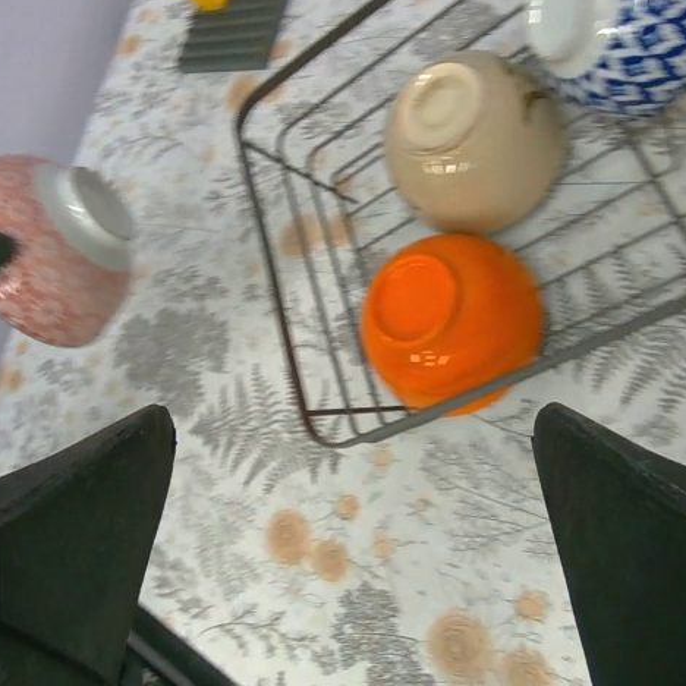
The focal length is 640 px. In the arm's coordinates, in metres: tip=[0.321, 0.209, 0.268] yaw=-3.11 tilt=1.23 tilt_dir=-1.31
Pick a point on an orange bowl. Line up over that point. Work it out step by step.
Orange bowl: pixel (452, 330)
Where the gripper would land: (606, 481)
Gap right in the picture ≈ -0.056 m
Gap up in the picture ≈ 0.080 m
Picture right, in the arm's axes = (cos(yaw), sin(yaw)) = (cos(-3.11), sin(-3.11)) = (-1.000, -0.032)
Picture up, in the arm's axes = (-sin(yaw), cos(yaw)) = (0.032, -1.000)
Move = gap right * picture right + gap up * picture up = -0.056 * (-1.000, -0.032) + 0.080 * (0.032, -1.000) = (0.059, -0.078) m
New position = tip + move = (0.321, 0.209) + (0.059, -0.078) = (0.380, 0.131) m
Distance to move = sqrt(0.059^2 + (-0.078)^2) = 0.098 m
Lined up already (within 0.02 m)? 0.098 >= 0.02, so no
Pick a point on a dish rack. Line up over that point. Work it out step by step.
Dish rack: pixel (663, 225)
Where the gripper would land: (606, 481)
Gap right in the picture ≈ 0.050 m
Gap up in the picture ≈ 0.147 m
Picture right, in the arm's axes = (cos(yaw), sin(yaw)) = (cos(-3.11), sin(-3.11)) = (-1.000, -0.032)
Picture up, in the arm's axes = (-sin(yaw), cos(yaw)) = (0.032, -1.000)
Move = gap right * picture right + gap up * picture up = 0.050 * (-1.000, -0.032) + 0.147 * (0.032, -1.000) = (-0.045, -0.149) m
New position = tip + move = (0.321, 0.209) + (-0.045, -0.149) = (0.276, 0.060) m
Distance to move = sqrt((-0.045)^2 + (-0.149)^2) = 0.156 m
Lined up already (within 0.02 m)? 0.156 >= 0.02, so no
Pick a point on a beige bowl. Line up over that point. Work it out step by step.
Beige bowl: pixel (472, 125)
Where the gripper would land: (606, 481)
Gap right in the picture ≈ -0.031 m
Gap up in the picture ≈ 0.193 m
Picture right, in the arm's axes = (cos(yaw), sin(yaw)) = (cos(-3.11), sin(-3.11)) = (-1.000, -0.032)
Picture up, in the arm's axes = (-sin(yaw), cos(yaw)) = (0.032, -1.000)
Move = gap right * picture right + gap up * picture up = -0.031 * (-1.000, -0.032) + 0.193 * (0.032, -1.000) = (0.037, -0.192) m
New position = tip + move = (0.321, 0.209) + (0.037, -0.192) = (0.358, 0.017) m
Distance to move = sqrt(0.037^2 + (-0.192)^2) = 0.196 m
Lined up already (within 0.02 m)? 0.196 >= 0.02, so no
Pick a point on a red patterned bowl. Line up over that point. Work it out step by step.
Red patterned bowl: pixel (32, 198)
Where the gripper would land: (606, 481)
Gap right in the picture ≈ -0.205 m
Gap up in the picture ≈ 0.133 m
Picture right, in the arm's axes = (cos(yaw), sin(yaw)) = (cos(-3.11), sin(-3.11)) = (-1.000, -0.032)
Picture up, in the arm's axes = (-sin(yaw), cos(yaw)) = (0.032, -1.000)
Move = gap right * picture right + gap up * picture up = -0.205 * (-1.000, -0.032) + 0.133 * (0.032, -1.000) = (0.209, -0.126) m
New position = tip + move = (0.321, 0.209) + (0.209, -0.126) = (0.530, 0.083) m
Distance to move = sqrt(0.209^2 + (-0.126)^2) = 0.244 m
Lined up already (within 0.02 m)? 0.244 >= 0.02, so no
